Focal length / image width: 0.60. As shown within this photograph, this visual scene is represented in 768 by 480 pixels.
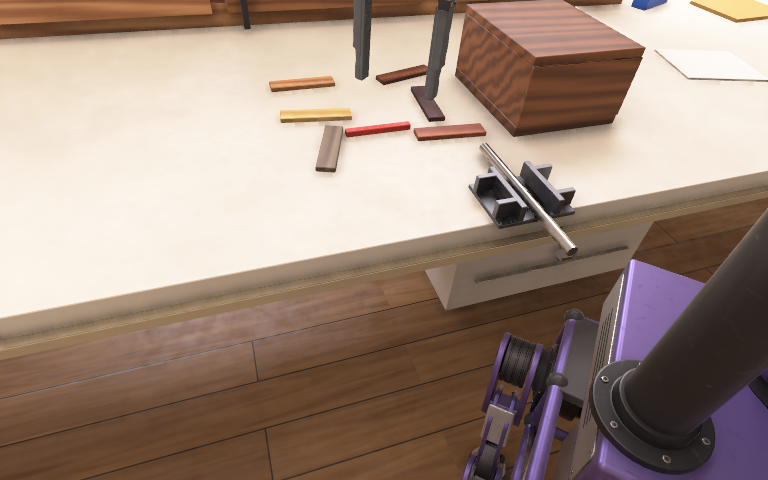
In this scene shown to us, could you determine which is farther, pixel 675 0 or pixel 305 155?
pixel 675 0

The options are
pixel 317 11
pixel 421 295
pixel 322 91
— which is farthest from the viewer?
pixel 421 295

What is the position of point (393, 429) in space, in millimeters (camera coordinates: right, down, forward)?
(25, 504, 1235)

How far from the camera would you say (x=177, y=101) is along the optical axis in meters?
0.946

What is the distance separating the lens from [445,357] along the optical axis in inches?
55.21

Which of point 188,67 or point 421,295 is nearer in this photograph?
point 188,67

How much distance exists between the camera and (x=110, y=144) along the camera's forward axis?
82.4 cm

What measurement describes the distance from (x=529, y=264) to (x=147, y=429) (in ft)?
3.816

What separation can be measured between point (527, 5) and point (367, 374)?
102.6 cm

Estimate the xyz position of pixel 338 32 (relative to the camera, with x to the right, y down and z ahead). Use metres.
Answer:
(-0.123, -0.563, 1.260)

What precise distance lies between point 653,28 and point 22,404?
2097mm

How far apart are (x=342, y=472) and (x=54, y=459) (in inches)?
27.70

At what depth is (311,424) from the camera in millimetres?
1232

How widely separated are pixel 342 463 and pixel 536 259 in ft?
2.646

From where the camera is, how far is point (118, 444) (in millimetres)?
1168

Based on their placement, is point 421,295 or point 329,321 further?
point 421,295

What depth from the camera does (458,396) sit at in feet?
4.309

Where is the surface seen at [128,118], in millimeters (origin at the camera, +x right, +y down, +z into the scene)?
(-489, -233, 889)

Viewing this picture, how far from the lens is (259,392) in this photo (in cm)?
128.9

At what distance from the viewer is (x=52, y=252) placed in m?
0.634

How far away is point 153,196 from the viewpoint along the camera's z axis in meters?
0.729

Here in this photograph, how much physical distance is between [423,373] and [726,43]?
131.8 centimetres

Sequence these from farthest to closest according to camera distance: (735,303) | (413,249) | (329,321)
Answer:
1. (329,321)
2. (413,249)
3. (735,303)
